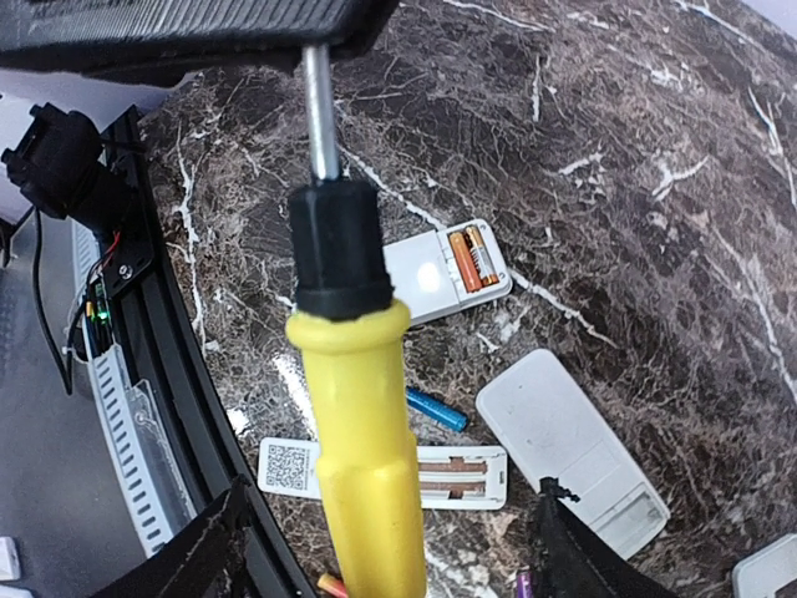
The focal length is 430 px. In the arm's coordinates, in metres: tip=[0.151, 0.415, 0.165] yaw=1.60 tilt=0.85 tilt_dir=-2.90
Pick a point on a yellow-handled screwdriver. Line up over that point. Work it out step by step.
Yellow-handled screwdriver: pixel (346, 327)
Where the gripper would land: (388, 516)
Gap right in the image ≈ 0.006 m (as if seen from straight overhead; perspective puts the point's pixel left of the landing spot)
Gap up in the image ≈ 0.033 m
Image right, in the arm's axes = (cos(yaw), sin(yaw)) = (cos(1.60), sin(1.60)) = (-0.029, 1.000)
Image up, in the arm's axes = (-sin(yaw), cos(yaw)) = (-1.000, -0.029)
Move = gap right × image right + gap up × image up = 0.006 × (-0.029, 1.000) + 0.033 × (-1.000, -0.029) = (-0.033, 0.005) m
Target = tip + move = (0.151, 0.415) + (-0.033, 0.005) = (0.118, 0.420) m
Length of the move = √((-0.033)² + 0.005²) = 0.033 m
Already lined up (within 0.02 m)? 0.033 ≥ 0.02, so no
